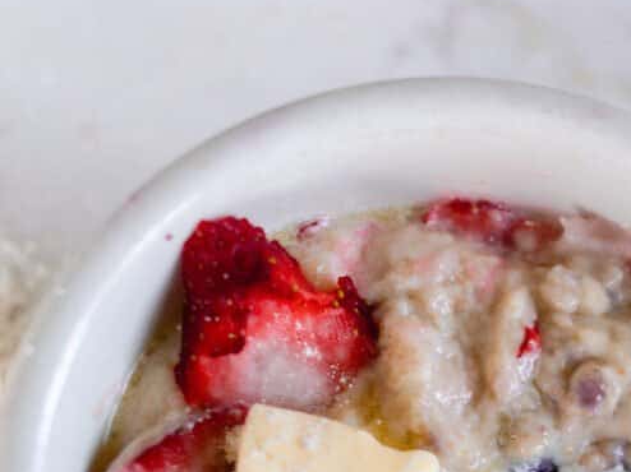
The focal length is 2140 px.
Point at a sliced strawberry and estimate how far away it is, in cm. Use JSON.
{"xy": [265, 324], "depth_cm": 30.3}
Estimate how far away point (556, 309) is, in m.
0.313
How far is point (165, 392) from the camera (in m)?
0.310
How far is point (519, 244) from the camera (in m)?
0.325
